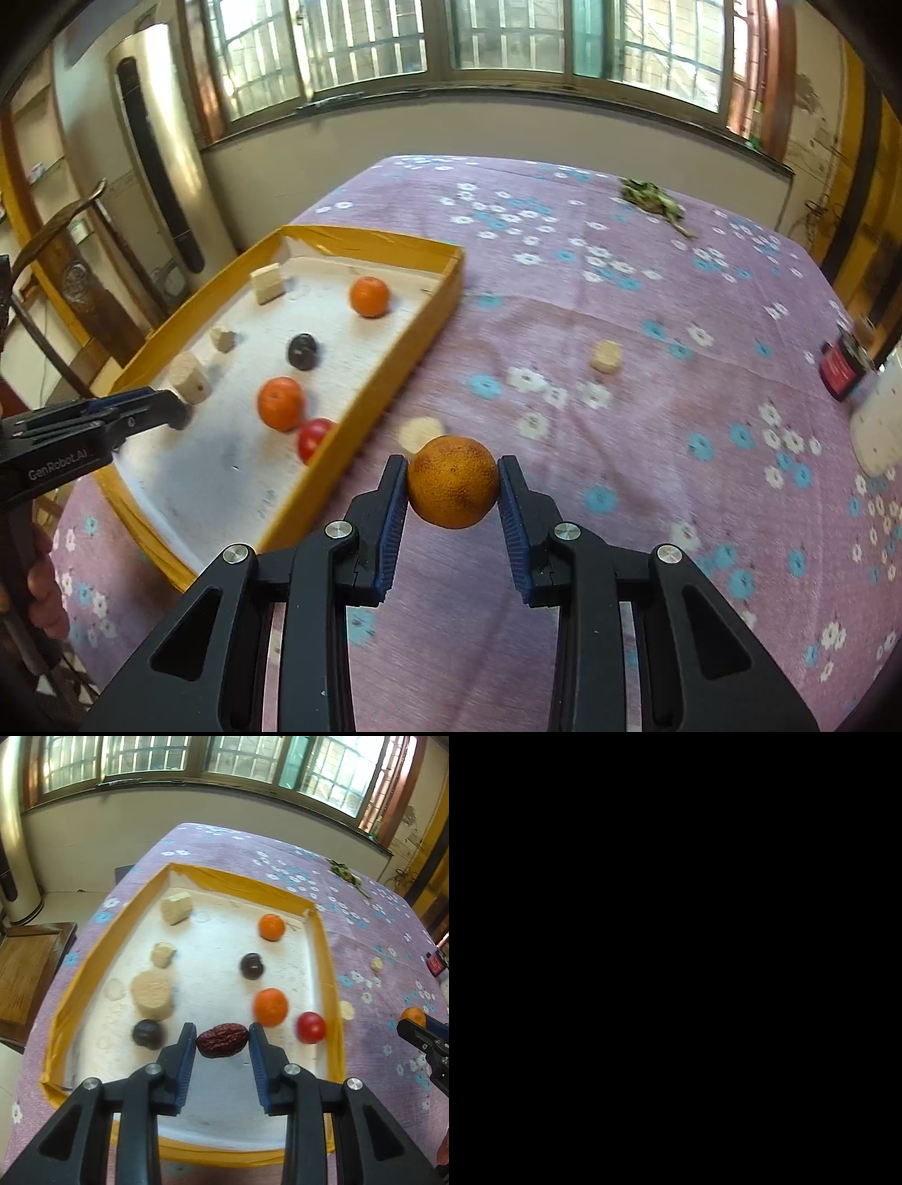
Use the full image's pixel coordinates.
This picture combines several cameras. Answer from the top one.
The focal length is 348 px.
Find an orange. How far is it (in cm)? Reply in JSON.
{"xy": [452, 488], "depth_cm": 10.2}
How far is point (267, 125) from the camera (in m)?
1.14
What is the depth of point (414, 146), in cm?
111.8
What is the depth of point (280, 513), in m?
0.14
